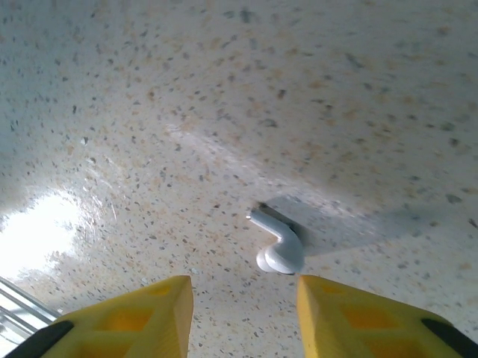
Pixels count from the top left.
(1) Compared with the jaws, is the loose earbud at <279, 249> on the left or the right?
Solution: Right.
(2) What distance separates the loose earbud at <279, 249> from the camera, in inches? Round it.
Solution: 5 inches.
